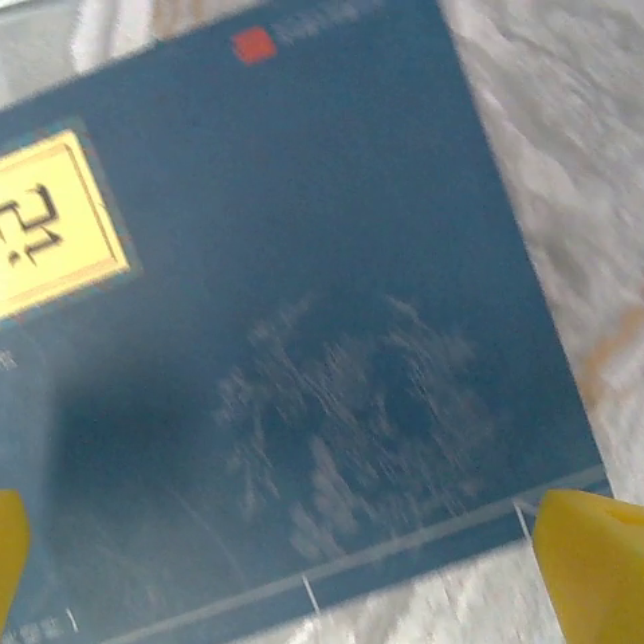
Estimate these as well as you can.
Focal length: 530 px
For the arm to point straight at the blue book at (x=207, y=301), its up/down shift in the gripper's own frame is 3cm up.
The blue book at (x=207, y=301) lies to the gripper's left.
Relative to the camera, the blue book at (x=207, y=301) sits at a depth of 11cm.
